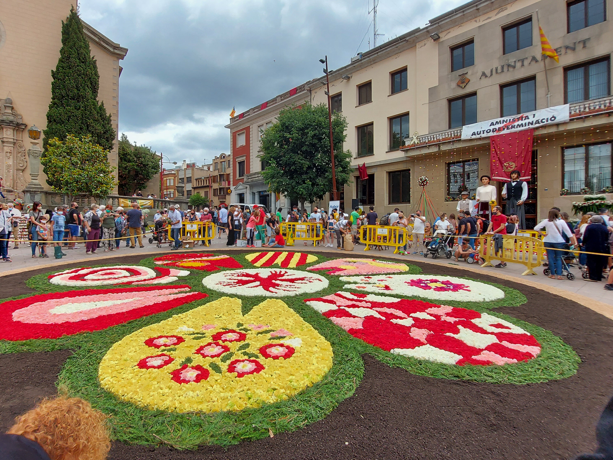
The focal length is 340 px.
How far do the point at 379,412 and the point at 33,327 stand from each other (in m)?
4.49

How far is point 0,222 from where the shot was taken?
9.70 m

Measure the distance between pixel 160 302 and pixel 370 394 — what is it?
154 inches

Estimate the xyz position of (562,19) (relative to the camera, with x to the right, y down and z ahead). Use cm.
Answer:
(1161, -960, 1634)

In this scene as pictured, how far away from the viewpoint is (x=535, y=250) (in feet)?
31.3

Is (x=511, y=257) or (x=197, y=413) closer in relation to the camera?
(x=197, y=413)

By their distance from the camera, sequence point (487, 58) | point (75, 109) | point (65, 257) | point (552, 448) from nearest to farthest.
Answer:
point (552, 448)
point (65, 257)
point (487, 58)
point (75, 109)

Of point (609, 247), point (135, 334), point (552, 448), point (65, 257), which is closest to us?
point (552, 448)

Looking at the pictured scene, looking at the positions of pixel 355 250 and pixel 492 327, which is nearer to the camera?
pixel 492 327

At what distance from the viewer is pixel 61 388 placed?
271 centimetres

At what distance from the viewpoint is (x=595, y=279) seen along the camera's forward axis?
28.6 ft

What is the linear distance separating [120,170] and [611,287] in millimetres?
39369

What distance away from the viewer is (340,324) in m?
4.74

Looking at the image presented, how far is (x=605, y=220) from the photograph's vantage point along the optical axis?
10.4 metres

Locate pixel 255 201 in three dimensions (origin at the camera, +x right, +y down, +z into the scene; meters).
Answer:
(-5.54, -2.99, 35.72)

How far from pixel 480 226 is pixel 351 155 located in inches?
547

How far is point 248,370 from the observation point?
3.22m

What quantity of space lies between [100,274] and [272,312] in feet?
16.6

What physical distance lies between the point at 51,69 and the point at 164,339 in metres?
30.7

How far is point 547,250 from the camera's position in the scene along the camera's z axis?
9.18 m

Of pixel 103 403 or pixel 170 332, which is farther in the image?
pixel 170 332

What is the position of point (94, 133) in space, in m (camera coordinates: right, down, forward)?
(-15.90, -7.19, 24.25)

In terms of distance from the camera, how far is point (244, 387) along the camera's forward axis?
9.65ft
